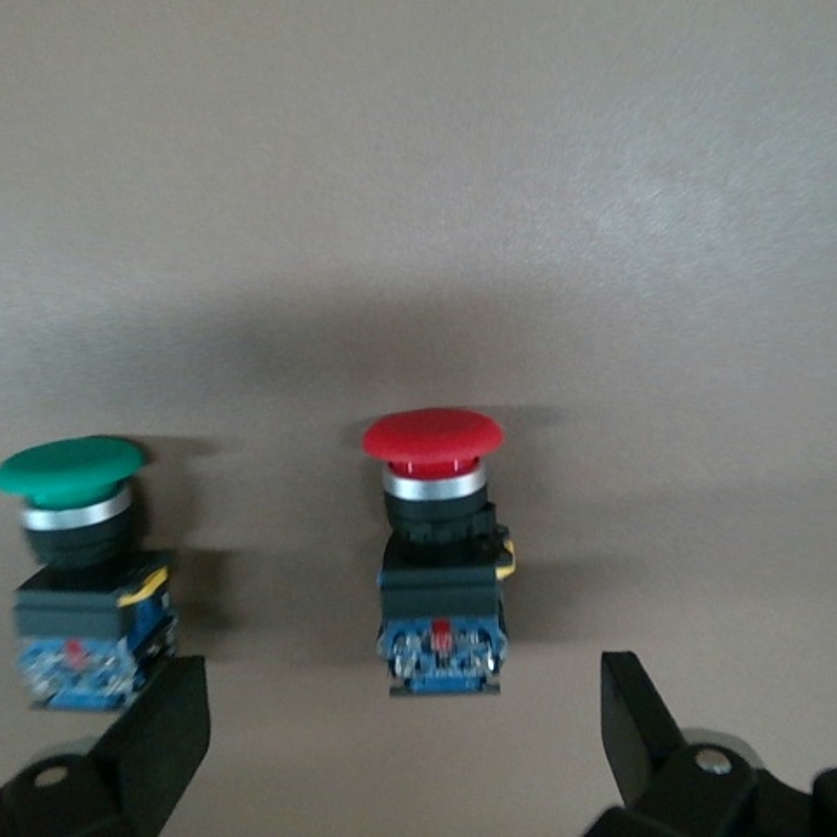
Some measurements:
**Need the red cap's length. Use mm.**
37 mm end to end.

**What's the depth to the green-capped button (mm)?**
Somewhere near 191 mm.

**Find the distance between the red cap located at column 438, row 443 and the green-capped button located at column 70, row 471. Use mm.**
Estimated: 105 mm.

